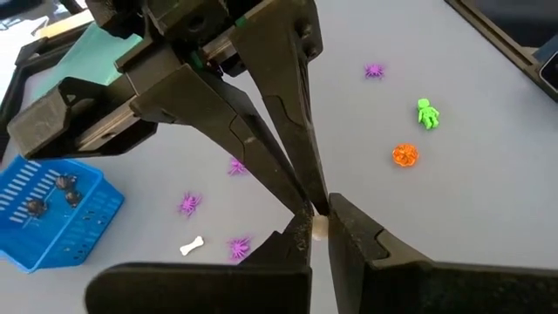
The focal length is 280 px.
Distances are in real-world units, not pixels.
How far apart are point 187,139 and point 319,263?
32.1 centimetres

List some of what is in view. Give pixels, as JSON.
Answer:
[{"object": "pale trinket", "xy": [318, 228]}]

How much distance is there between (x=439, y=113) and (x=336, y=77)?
0.430 feet

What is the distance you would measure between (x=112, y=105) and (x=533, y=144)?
0.350m

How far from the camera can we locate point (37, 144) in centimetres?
10.9

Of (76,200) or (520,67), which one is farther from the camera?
(76,200)

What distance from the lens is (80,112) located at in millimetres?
115

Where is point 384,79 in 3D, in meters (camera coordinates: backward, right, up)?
(-0.348, 0.127, 0.099)

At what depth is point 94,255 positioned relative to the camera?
323 mm

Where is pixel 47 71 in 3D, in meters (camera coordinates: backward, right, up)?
(-0.547, -0.458, 0.174)

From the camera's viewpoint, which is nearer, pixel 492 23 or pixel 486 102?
pixel 486 102

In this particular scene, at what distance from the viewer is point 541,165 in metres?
0.258

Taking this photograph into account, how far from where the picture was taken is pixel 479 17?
359 mm

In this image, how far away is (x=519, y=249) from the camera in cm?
23.1

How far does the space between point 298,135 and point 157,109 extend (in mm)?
53

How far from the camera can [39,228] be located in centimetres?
35.7

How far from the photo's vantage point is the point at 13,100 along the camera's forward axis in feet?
1.659
